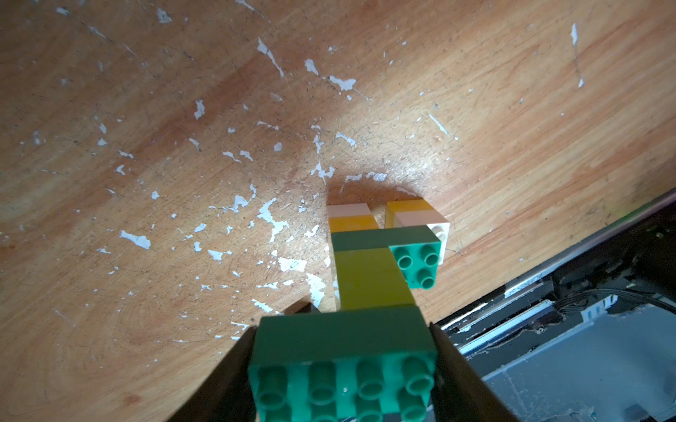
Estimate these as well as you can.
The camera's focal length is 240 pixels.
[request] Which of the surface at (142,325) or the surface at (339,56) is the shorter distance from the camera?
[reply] The surface at (339,56).
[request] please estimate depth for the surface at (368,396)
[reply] 78 mm.
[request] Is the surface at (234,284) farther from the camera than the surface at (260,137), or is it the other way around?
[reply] The surface at (234,284).
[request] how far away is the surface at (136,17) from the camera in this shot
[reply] 123 mm.
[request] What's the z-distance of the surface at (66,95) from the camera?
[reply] 131 mm.
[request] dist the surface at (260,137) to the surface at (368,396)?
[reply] 140 mm.
